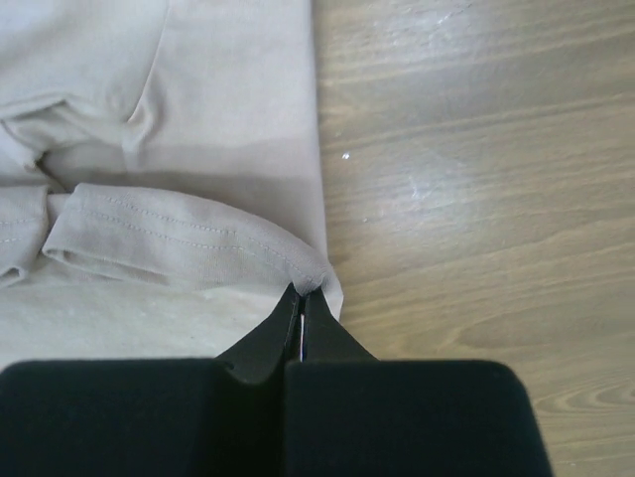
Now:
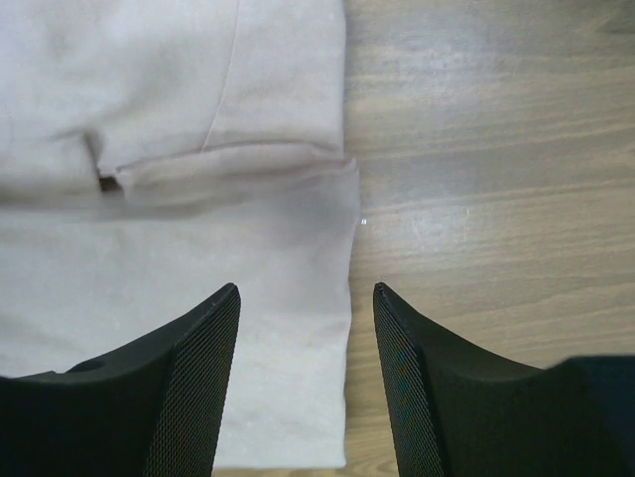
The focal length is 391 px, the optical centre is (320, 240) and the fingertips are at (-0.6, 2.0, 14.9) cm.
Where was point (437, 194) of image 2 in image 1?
[426, 119]
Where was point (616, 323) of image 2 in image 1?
[628, 260]
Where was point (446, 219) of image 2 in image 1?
[438, 148]
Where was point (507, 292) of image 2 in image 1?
[508, 231]
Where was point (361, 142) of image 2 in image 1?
[338, 61]
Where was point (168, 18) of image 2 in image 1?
out of view
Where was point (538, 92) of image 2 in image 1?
out of view
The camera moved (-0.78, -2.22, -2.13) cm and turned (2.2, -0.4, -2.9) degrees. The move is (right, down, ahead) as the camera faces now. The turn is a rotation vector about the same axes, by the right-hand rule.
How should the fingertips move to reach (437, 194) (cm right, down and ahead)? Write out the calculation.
Match in image 1: (426, 119)
Lens distortion: small
Without the rotation = (426, 119) rotated by (-2.2, 0.4, 2.9) degrees = (433, 141)
Parallax in y = 141 - 194 = -53 px
Pixels from centre = 141 - 240 = -99 px
Depth = (focal length * move down - pixels from centre * move ahead) / parallax = (391 * (-2.22) - (-99) * (-2.13)) / (-53) = (-868.02 - 210.87) / (-53) = -1078.89 / (-53) = 20.4 cm
Right of the camera = (x - centre x) * depth / focal length = (437 - 320) * 20.4 / 391 = 6.1 cm
Down from the camera = (y - centre y) * depth / focal length = (194 - 240) * 20.4 / 391 = -2.4 cm
From the fingertips = (right, down, depth) - fingertips = (6.1, -2.4, 20.4) - (-0.6, 2.0, 14.9) = (6.7, -4.4, 5.5) cm
Would closing now pinch that exact spot? no
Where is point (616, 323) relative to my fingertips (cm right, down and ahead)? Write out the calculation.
Match in image 1: (628, 260)
Lens distortion: small
Without the rotation = (628, 260) rotated by (-2.2, 0.4, 2.9) degrees = (632, 291)
Parallax in y = 291 - 323 = -32 px
Pixels from centre = 291 - 240 = 51 px
Depth = (focal length * move down - pixels from centre * move ahead) / parallax = (391 * (-2.22) - 51 * (-2.13)) / (-32) = (-868.02 - (-108.63)) / (-32) = -759.39 / (-32) = 23.7 cm
Right of the camera: about 18.3 cm
Down from the camera: about 5.1 cm
From the fingertips = (right, down, depth) - fingertips = (18.3, 5.1, 23.7) - (-0.6, 2.0, 14.9) = (18.9, 3.1, 8.8) cm
Would closing now pinch that exact spot? no
